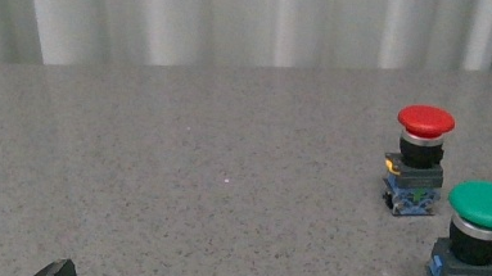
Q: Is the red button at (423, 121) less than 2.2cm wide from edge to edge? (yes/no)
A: No.
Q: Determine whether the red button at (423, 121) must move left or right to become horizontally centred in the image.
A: left
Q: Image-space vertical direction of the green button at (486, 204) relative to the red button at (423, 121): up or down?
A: down
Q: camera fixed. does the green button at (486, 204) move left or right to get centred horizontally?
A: left
